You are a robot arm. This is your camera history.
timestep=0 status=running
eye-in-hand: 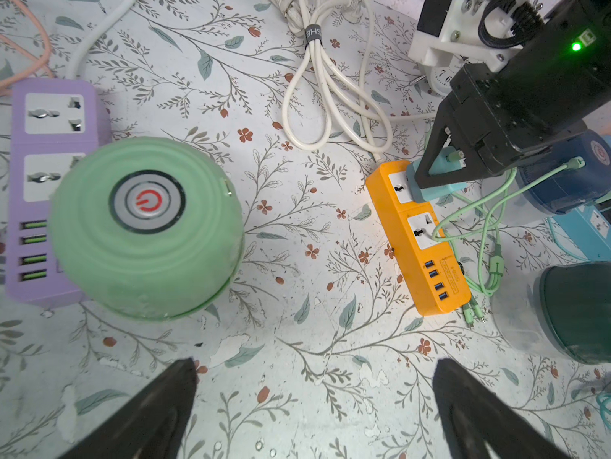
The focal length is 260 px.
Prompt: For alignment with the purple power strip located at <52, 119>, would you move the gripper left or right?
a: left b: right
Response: a

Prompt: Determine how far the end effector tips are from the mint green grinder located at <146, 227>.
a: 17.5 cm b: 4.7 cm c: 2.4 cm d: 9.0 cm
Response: d

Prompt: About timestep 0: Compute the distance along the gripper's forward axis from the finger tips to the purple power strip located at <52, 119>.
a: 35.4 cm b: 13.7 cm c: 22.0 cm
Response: b

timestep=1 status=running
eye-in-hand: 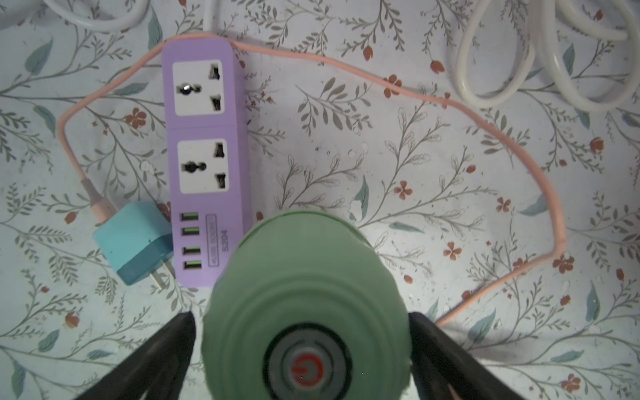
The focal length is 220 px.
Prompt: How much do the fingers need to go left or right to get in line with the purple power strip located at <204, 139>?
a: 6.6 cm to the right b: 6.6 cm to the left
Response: b

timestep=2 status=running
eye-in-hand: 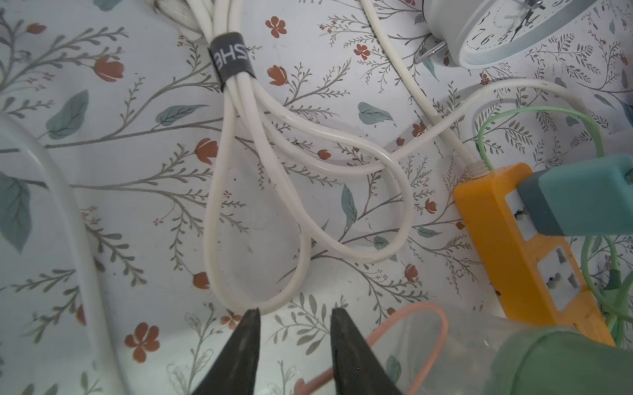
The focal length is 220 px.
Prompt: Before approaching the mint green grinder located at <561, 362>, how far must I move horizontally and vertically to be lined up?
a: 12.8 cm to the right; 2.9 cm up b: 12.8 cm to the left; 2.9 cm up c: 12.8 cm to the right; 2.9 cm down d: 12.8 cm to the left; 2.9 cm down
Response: c

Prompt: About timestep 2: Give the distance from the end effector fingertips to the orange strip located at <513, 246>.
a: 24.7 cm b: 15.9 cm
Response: b

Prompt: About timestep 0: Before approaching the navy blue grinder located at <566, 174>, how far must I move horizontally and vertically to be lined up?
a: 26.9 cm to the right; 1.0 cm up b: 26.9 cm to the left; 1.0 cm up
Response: a

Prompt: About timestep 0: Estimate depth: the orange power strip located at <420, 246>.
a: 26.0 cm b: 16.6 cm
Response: a

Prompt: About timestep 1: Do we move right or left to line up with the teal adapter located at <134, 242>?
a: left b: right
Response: a

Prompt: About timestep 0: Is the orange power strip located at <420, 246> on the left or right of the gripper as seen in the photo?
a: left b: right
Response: b

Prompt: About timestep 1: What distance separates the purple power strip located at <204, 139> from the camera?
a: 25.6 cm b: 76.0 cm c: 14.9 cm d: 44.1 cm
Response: c

